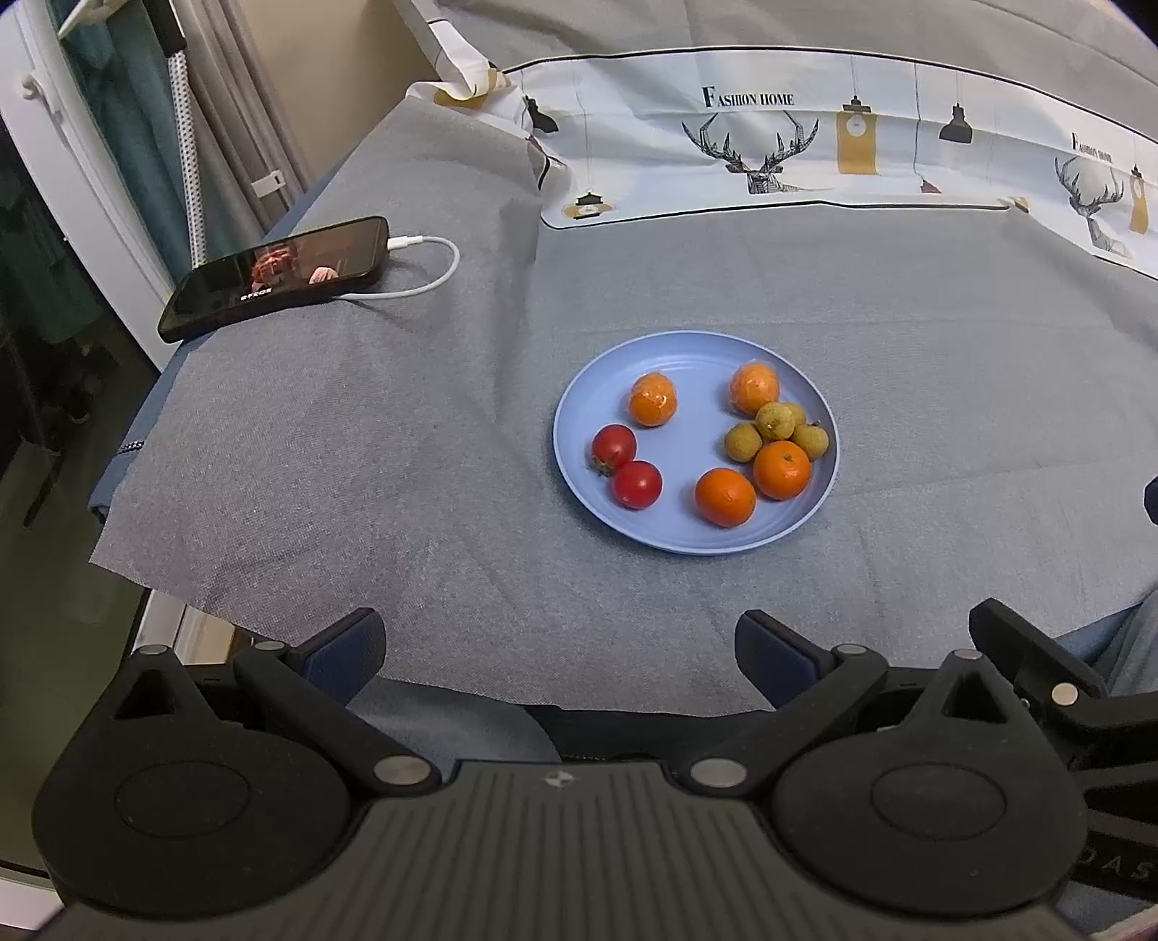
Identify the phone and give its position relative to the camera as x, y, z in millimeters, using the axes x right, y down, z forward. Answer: (-156, -137, 293)
